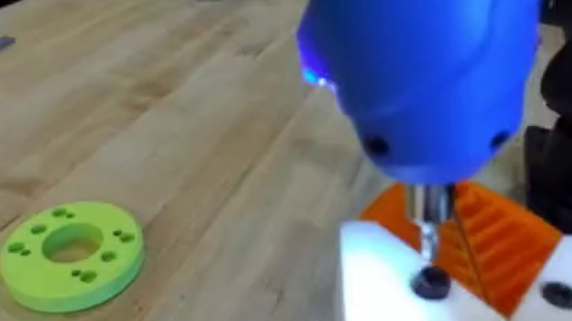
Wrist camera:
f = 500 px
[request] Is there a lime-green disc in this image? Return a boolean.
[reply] true
